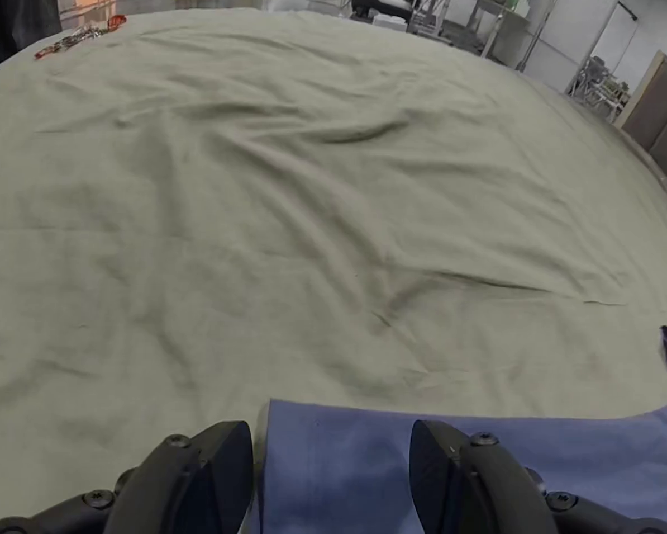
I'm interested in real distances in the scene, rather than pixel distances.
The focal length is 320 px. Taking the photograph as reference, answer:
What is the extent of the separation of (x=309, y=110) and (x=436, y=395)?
246 mm

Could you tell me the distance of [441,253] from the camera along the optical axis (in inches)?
7.30

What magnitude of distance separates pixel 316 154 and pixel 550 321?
19.8 cm

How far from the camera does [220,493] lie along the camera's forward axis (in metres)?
0.077

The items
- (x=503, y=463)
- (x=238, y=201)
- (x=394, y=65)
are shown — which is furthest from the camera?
(x=394, y=65)

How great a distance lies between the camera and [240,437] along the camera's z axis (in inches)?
4.03

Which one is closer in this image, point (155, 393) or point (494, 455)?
point (494, 455)

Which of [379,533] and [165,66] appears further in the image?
[165,66]

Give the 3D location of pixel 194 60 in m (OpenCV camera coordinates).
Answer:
(-0.171, -0.258, 0.316)

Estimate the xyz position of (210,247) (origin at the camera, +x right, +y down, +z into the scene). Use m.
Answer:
(-0.064, -0.011, 0.159)

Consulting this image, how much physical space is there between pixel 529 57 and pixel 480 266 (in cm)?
365.6

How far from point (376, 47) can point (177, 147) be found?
1.396ft

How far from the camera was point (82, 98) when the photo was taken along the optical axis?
0.244m

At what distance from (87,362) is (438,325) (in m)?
0.172

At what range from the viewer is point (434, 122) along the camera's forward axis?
0.300 meters

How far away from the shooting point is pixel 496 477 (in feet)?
0.208

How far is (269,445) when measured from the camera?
11.1cm

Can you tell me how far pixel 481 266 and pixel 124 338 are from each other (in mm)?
202

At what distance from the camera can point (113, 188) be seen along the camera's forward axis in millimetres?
173

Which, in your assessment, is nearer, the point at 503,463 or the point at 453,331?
the point at 503,463

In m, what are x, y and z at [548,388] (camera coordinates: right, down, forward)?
(0.122, 0.067, 0.143)

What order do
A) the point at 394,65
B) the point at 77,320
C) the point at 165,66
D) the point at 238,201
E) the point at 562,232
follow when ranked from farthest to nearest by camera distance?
the point at 394,65 → the point at 165,66 → the point at 562,232 → the point at 238,201 → the point at 77,320

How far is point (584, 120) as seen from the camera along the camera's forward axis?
0.587 meters
